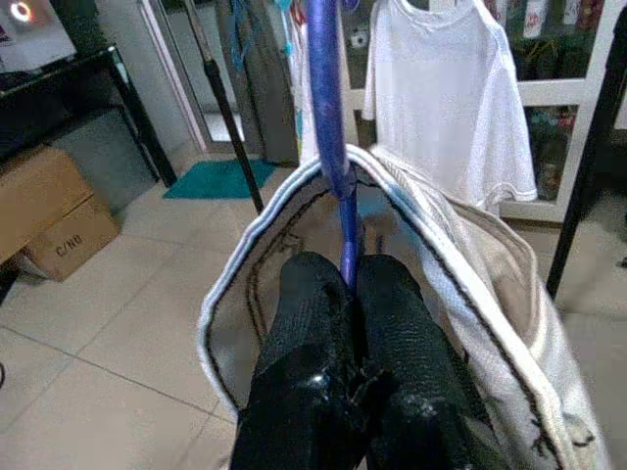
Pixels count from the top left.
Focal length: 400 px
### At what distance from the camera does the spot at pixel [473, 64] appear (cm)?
About 55.7 centimetres.

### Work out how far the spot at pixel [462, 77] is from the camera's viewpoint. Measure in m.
About 0.585 metres.

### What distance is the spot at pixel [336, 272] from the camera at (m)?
About 0.088 metres.

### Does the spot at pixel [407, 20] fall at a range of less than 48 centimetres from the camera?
No.

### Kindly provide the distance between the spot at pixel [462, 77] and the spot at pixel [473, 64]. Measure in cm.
About 2.9 centimetres.

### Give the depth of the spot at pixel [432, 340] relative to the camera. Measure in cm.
About 6.5 centimetres.

